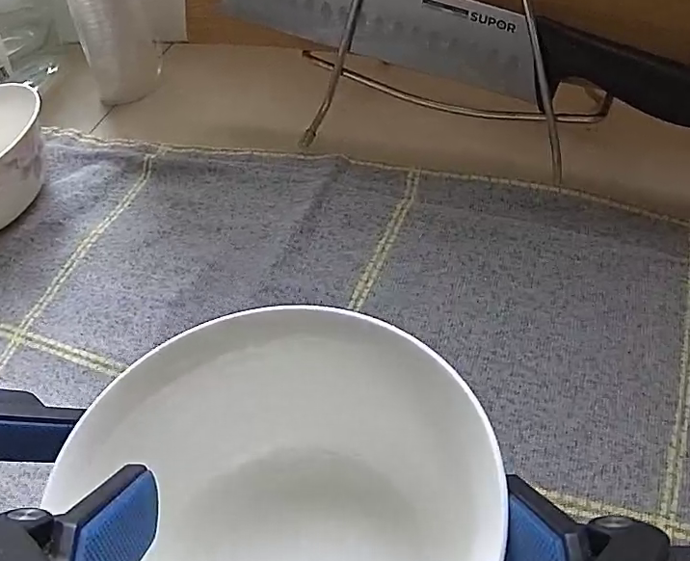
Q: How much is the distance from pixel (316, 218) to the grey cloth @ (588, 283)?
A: about 13.6 centimeters
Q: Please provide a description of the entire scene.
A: A white bowl sits in the foreground between dark gripper parts with blue pads, above a grey cloth patterned with yellowish lines. Behind the cloth, a large knife with a black handle is seen by a metal wire stand on a pale surface. Part of another light-coloured bowl and some clear containers are visible at the left.
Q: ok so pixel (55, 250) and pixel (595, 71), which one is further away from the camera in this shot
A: pixel (55, 250)
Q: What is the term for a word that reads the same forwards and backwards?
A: Such a word is called a palindrome.
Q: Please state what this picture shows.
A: The picture shows a robotic gripper positioned at a white bowl on a cloth-covered surface, with a knife and other kitchenware in the background.
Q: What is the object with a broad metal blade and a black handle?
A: It is a kitchen knife.
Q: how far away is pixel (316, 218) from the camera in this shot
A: about 35.7 centimeters
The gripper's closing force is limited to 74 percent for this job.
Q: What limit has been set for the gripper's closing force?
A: The gripper's closing force is limited to 74 percent.
